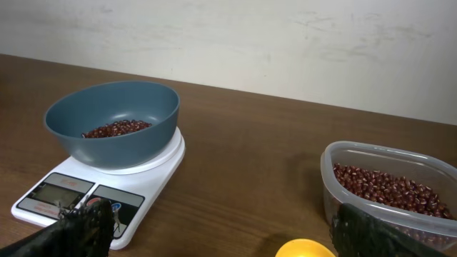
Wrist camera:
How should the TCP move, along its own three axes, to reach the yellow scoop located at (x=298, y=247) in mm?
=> Right: 71 mm, down: 129 mm, forward: 86 mm.
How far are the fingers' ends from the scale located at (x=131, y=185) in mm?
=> 241 mm.
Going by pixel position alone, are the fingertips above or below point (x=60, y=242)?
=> Above.
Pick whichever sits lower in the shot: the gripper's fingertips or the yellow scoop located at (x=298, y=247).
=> The yellow scoop located at (x=298, y=247).
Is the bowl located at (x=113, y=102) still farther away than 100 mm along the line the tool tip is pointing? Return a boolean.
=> True
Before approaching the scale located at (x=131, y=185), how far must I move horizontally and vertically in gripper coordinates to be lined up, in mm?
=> Left: 124 mm, down: 120 mm.
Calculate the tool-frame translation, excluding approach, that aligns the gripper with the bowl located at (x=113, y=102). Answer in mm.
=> Left: 189 mm, down: 49 mm.
